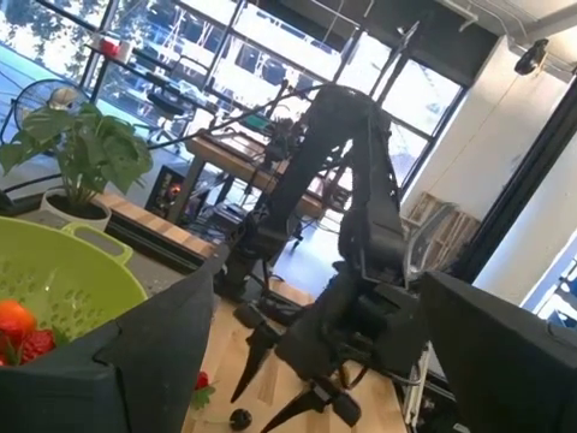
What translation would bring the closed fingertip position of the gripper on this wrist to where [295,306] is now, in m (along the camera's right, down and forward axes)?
(0.002, 0.152, 0.641)

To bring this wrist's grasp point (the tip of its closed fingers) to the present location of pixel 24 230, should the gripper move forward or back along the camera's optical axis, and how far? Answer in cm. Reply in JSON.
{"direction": "forward", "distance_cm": 15.1}

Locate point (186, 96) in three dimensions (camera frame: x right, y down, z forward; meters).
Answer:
(-0.974, -1.145, 3.732)

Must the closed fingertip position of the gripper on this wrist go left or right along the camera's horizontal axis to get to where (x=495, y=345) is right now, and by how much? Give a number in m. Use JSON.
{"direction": "right", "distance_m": 0.030}

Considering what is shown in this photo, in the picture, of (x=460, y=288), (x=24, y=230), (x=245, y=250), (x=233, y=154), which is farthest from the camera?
(x=233, y=154)

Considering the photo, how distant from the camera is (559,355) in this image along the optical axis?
0.062 metres

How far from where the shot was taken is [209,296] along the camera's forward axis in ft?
0.330

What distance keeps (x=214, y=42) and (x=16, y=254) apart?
159.21 inches

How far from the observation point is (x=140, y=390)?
0.063 m

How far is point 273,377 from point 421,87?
3.870 m

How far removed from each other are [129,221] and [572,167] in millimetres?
4179

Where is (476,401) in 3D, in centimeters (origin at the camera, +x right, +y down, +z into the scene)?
(4.0, 3.9, 8.2)

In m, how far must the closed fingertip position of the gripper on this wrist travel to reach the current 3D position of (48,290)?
0.239

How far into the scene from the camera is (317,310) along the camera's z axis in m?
0.430

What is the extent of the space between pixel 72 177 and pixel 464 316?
21.68 inches

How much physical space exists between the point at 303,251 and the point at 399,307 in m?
3.187

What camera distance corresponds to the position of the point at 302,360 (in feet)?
1.298

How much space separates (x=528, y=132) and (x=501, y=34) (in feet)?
3.254

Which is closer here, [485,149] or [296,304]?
[296,304]

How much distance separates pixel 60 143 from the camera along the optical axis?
0.503m

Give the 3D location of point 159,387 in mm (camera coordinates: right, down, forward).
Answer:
(-24, 31, 70)

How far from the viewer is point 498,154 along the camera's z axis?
3704mm

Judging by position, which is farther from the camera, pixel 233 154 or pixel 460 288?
pixel 233 154

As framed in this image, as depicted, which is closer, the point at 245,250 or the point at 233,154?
the point at 245,250

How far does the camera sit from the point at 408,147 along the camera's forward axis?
3894mm

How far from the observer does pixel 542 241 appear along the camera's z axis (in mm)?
3693

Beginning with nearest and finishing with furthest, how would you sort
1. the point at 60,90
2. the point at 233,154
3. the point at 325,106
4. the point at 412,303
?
1. the point at 412,303
2. the point at 325,106
3. the point at 233,154
4. the point at 60,90
